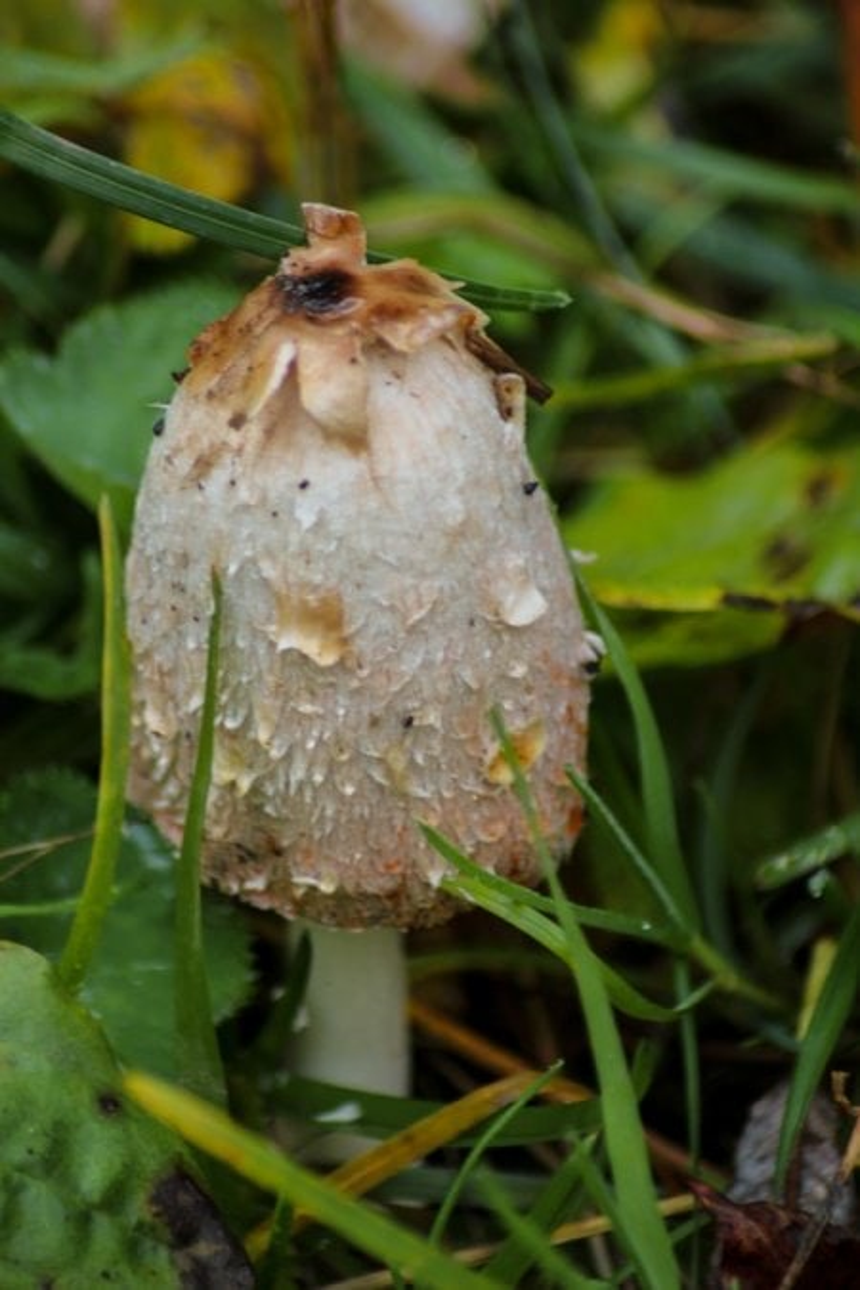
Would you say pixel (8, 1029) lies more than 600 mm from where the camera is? No
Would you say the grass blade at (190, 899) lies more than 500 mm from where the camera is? No
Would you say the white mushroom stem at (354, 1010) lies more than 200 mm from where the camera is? Yes
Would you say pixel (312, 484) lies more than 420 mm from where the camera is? No
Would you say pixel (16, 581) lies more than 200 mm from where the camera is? Yes
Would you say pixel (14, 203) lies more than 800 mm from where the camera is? No
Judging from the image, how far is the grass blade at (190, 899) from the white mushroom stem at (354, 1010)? Approximately 49 mm
